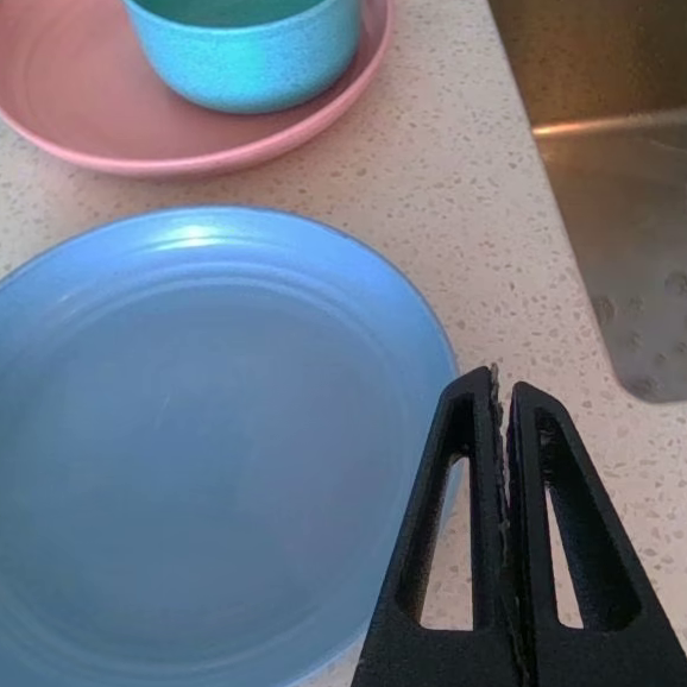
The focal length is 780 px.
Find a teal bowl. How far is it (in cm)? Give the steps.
Location: (251, 51)
Edges: (145, 54), (353, 54)
Span in the image = 353 − 145 = 208 px
Real span ≈ 9.6 cm
Depth = focal length × real span ÷ span in the image = 780 × 9.6 ÷ 208 = 36.0 cm
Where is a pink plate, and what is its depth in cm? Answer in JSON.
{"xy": [76, 90], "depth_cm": 38.9}
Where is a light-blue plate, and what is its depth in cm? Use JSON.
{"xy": [156, 447], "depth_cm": 29.7}
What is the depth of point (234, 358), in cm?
31.3
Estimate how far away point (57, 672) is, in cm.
24.8
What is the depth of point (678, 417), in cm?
30.6
